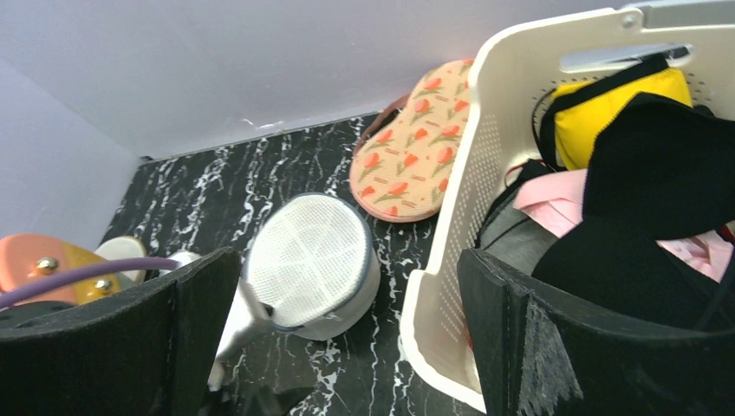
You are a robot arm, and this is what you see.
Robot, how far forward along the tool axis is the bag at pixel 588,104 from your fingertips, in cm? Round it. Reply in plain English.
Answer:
The gripper's remaining advance to be level with the bag at pixel 588,104 is 26 cm.
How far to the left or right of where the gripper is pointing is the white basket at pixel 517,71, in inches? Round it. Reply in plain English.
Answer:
Relative to the jaws, the side-to-side position of the white basket at pixel 517,71 is 7 in to the right.
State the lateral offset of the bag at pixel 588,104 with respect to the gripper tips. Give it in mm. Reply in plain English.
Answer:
Taken left-right from the claw, the bag at pixel 588,104 is located 251 mm to the right.
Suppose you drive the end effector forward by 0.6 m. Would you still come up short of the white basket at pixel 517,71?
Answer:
no
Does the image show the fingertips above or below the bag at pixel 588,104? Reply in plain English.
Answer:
The fingertips appear below the bag at pixel 588,104 in the image.
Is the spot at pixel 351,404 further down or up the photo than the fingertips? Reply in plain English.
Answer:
In the photo, the spot at pixel 351,404 appears further down.
